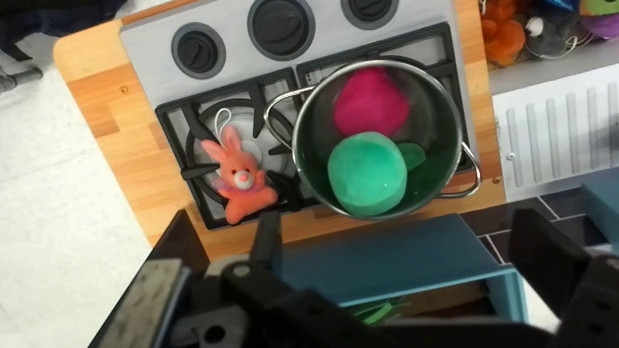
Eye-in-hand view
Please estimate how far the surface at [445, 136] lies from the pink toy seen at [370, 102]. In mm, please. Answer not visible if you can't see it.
65
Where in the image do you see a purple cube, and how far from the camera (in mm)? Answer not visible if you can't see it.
not visible
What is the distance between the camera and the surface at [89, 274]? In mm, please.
1334
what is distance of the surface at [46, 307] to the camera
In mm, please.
1409
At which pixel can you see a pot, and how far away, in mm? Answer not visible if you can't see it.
[434, 112], 343 millimeters
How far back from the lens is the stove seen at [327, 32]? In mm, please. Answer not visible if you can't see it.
377
